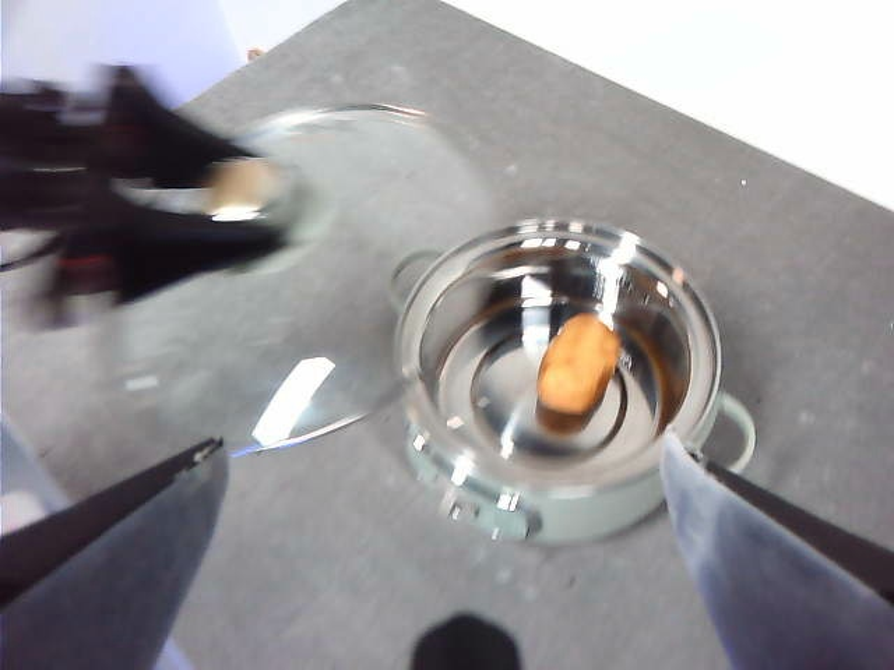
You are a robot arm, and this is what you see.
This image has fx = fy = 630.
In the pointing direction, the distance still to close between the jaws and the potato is 33.4 centimeters.
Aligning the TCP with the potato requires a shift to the right.
